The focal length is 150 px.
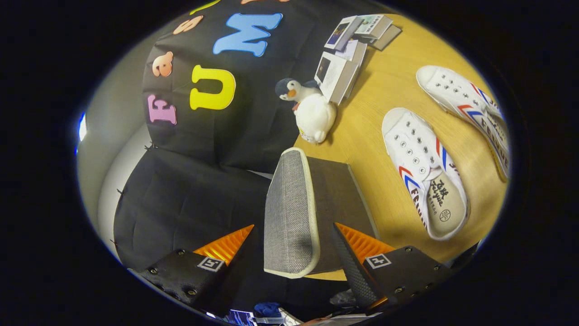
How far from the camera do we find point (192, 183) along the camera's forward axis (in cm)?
87.7

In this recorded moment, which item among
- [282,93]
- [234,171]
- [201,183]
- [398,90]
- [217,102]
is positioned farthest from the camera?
[234,171]

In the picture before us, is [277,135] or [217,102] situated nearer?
[217,102]

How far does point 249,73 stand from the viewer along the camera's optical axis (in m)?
0.59

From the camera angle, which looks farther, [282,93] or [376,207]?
[282,93]

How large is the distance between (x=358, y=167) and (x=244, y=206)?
0.83 m

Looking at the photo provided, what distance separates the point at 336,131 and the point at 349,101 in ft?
0.41

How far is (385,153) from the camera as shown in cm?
27.1

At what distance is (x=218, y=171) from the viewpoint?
1.03 meters

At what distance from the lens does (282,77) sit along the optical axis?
63.0 centimetres

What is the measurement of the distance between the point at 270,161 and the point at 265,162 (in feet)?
0.14

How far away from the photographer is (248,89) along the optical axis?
67.3cm

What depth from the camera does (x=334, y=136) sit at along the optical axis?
1.560ft

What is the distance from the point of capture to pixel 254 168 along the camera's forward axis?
117.1 cm

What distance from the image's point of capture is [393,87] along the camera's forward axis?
0.23 metres

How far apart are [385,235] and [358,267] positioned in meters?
0.24

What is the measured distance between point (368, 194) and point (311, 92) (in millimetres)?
454

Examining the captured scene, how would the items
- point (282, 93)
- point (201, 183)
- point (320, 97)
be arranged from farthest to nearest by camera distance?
point (201, 183)
point (282, 93)
point (320, 97)

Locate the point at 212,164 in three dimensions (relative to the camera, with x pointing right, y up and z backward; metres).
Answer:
(-0.633, 0.042, -1.038)

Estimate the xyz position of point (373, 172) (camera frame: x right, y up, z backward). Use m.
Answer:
(0.181, -0.009, -0.300)

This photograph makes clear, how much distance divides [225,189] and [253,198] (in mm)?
211

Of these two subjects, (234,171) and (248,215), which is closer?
(248,215)

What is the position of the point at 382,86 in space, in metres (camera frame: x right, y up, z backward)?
(0.220, 0.232, -0.262)
